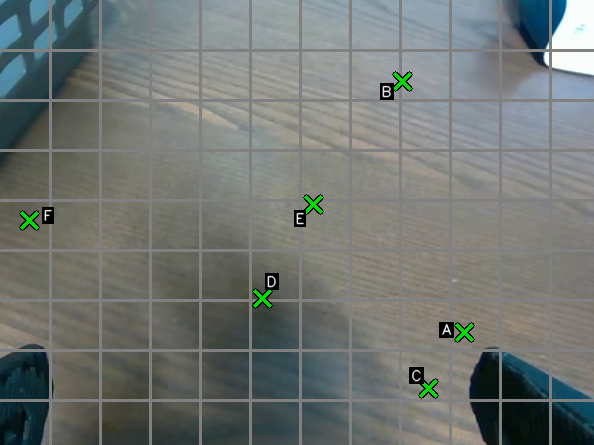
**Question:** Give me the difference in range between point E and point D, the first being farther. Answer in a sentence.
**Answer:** It's 4.5 centimetres farther away.

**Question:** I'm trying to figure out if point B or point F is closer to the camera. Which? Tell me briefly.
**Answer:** Point F.

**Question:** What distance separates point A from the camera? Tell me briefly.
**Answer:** Around 24.5 centimetres.

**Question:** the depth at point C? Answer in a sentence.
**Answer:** It's 22.1 centimetres away.

